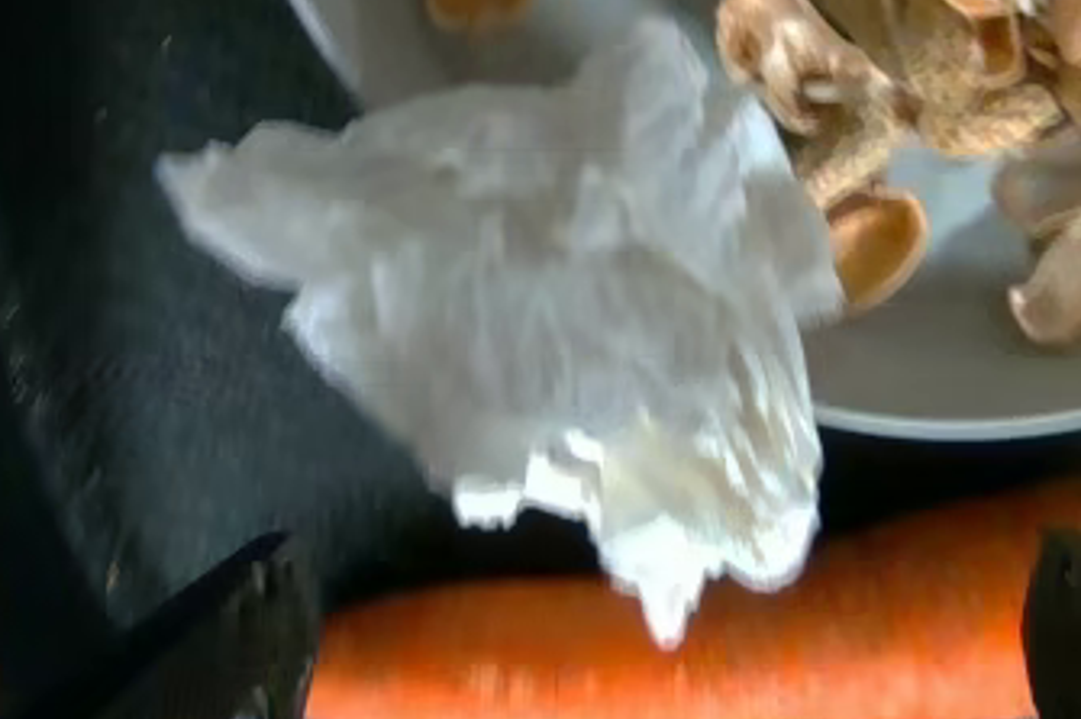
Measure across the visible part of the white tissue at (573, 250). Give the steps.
Physical size: about 4.5 cm
Edges: (411, 453), (720, 68)
Size in the image = sqrt((720 - 411)^2 + (453 - 68)^2) = 494 px
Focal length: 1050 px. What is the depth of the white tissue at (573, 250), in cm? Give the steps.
Depth = focal length * physical size / size in the image = 1050 * 4.5 / 494 = 9.6 cm
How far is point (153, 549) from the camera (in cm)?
13.1
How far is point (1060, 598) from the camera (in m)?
0.088
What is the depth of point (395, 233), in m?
0.094
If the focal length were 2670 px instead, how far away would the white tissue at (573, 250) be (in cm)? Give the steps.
Depth = focal length * physical size / size in the image = 2670 * 4.5 / 494 = 24.3 cm
